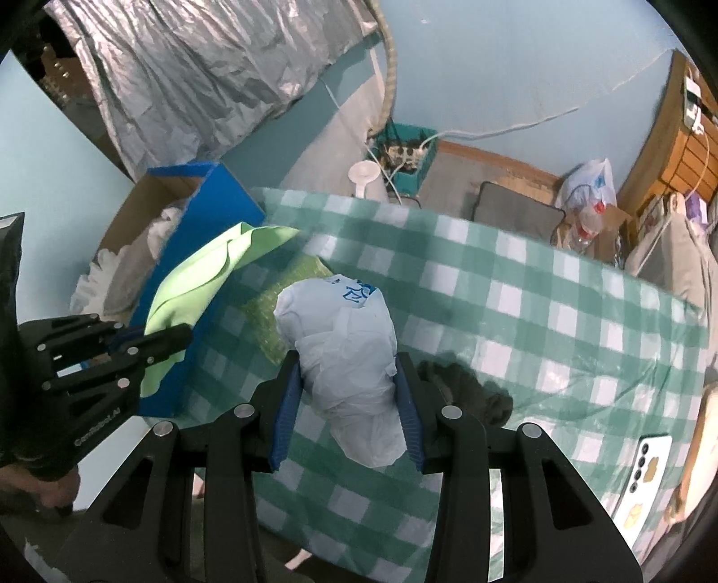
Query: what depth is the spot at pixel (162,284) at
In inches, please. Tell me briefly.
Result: Looks like 6.1 in.
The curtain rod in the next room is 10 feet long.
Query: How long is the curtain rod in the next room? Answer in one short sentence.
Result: The curtain rod in the next room is 10 feet long.
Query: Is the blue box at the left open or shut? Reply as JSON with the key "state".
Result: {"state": "open"}
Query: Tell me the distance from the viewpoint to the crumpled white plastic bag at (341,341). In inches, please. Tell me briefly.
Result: Close to 4.0 in.
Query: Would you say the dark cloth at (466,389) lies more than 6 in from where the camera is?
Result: Yes.
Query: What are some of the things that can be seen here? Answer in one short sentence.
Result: There is a checked tablecloth, a white plastic bag, a blue box, a light green cloth, a dark crumpled cloth and a phone.
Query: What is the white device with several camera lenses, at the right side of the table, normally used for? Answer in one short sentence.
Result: It is a phone, normally used for making calls, sending messages and taking photos.
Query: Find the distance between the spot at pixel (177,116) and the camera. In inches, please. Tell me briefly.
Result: About 15.1 in from the camera.
